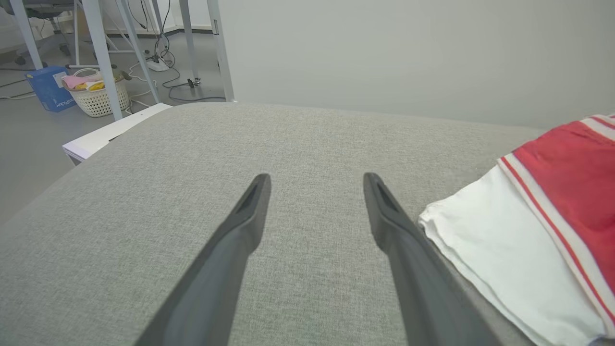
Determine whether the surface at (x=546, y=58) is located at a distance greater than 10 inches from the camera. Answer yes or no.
Yes.
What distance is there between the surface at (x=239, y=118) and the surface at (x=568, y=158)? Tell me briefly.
Close to 15.2 inches.
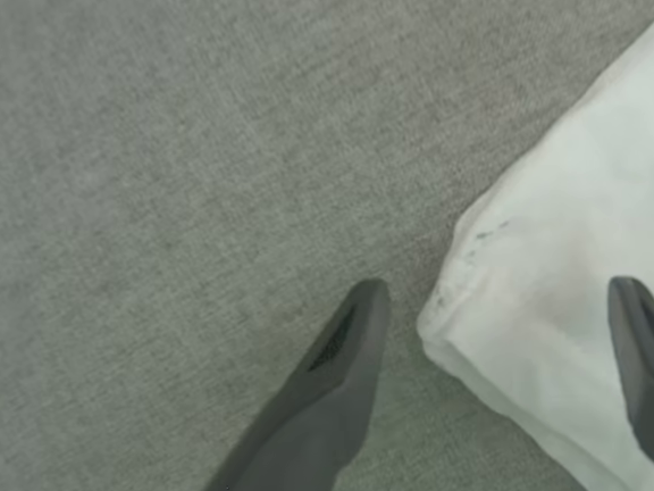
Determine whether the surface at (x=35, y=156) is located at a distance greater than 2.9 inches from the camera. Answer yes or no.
Yes.
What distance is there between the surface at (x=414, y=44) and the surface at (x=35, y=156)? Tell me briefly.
Close to 3.6 inches.
